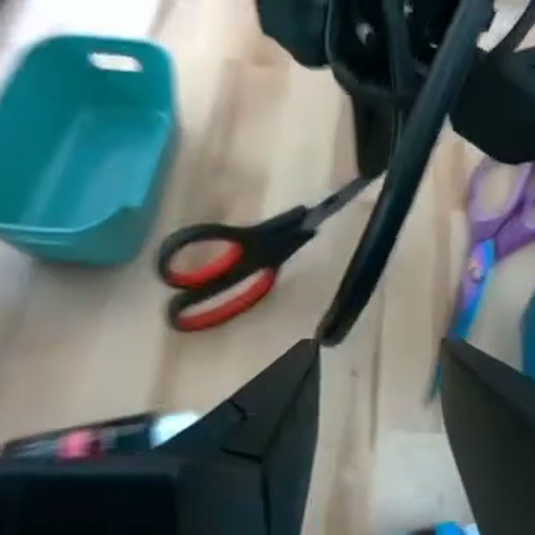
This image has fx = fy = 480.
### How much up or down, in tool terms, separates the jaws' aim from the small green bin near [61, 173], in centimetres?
up: 0.5 cm

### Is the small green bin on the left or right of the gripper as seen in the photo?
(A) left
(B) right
(A)

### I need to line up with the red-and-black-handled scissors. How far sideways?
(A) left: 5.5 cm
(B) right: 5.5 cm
(A)

